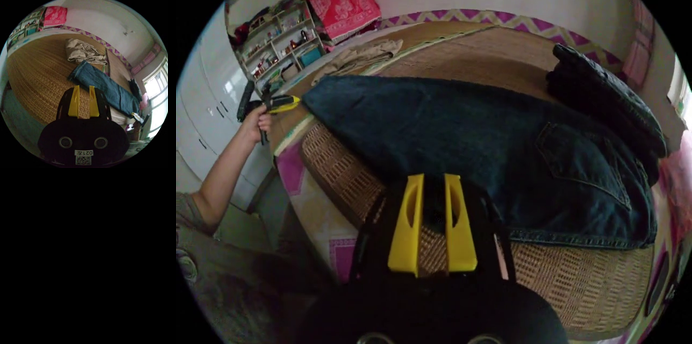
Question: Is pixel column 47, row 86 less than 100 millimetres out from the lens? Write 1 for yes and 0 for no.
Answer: 0

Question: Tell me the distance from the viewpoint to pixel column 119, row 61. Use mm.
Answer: 1380

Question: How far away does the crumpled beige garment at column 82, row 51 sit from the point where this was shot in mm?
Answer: 344

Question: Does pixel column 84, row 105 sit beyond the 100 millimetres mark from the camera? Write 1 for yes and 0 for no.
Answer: 1

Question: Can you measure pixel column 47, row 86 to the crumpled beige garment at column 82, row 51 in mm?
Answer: 344

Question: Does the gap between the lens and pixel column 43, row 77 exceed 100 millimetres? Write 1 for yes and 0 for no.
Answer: 1

